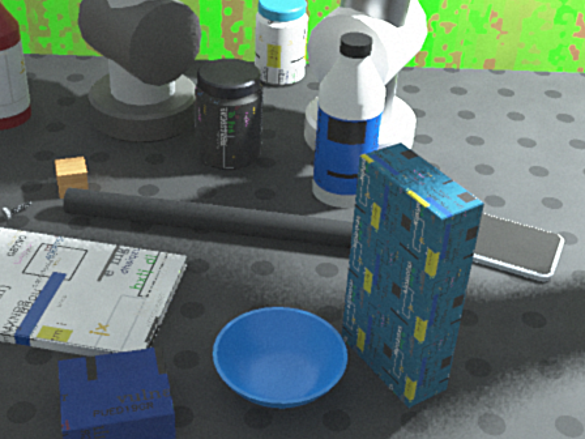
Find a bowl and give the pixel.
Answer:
[280,357]

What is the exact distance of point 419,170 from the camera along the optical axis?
0.638m

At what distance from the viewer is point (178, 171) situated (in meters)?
0.948

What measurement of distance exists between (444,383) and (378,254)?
0.123 metres

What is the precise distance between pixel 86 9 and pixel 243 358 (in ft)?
1.459

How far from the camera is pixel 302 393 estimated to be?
701mm

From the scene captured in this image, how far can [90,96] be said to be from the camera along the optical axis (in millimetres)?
1002

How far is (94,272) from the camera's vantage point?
31.34 inches

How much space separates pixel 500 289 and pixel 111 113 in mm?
450

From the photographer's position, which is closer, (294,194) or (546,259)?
(546,259)

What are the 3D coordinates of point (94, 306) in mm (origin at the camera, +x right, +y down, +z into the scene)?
(-166, 73, 761)

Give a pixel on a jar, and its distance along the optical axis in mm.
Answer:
(281, 38), 1066 mm

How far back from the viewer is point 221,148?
932 millimetres

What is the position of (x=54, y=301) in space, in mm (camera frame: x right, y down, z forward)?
(-201, 69, 764)

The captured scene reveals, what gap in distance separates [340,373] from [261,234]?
0.204 m

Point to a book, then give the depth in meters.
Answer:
(58, 293), 0.772 meters

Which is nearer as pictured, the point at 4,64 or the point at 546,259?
the point at 546,259

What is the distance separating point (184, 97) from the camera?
1.005m

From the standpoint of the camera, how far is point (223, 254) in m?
0.841

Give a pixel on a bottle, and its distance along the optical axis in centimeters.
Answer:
(346,120), 85.0 centimeters
